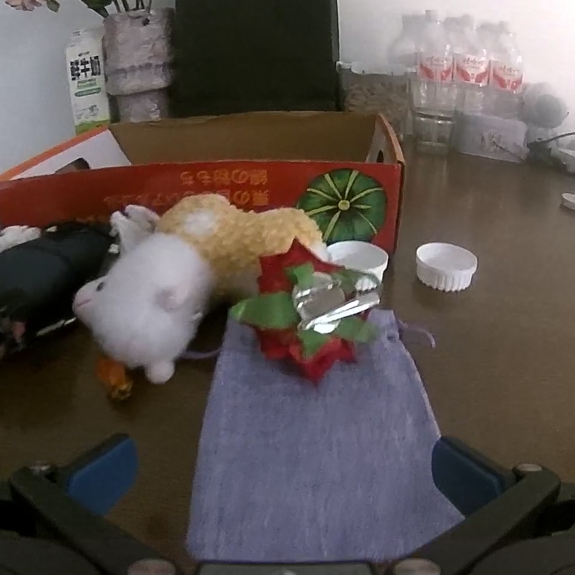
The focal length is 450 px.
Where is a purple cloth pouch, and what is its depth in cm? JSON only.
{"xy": [307, 472], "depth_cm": 16.5}
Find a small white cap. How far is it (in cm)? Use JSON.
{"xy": [445, 267], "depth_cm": 27.5}
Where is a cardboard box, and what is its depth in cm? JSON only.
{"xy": [337, 166], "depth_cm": 27.3}
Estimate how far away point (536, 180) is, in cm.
51.2
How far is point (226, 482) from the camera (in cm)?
16.0
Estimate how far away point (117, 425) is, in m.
0.192
